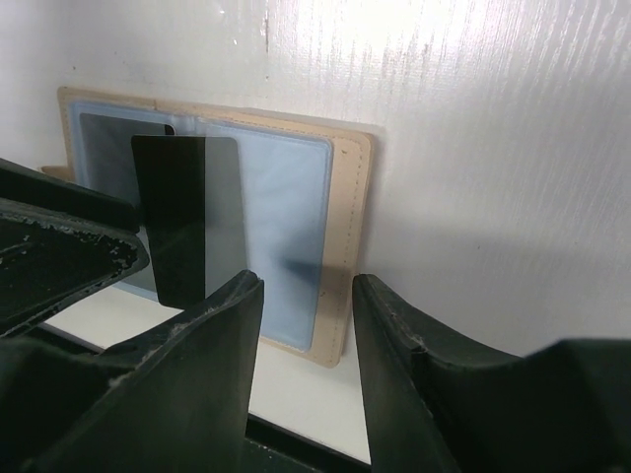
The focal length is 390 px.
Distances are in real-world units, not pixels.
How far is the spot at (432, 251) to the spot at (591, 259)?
Approx. 2.0 inches
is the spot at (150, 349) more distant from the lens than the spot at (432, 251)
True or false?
False
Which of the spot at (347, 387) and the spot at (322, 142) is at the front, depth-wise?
The spot at (322, 142)
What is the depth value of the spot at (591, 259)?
Approx. 4.9 inches
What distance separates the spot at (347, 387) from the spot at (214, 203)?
Approx. 4.1 inches
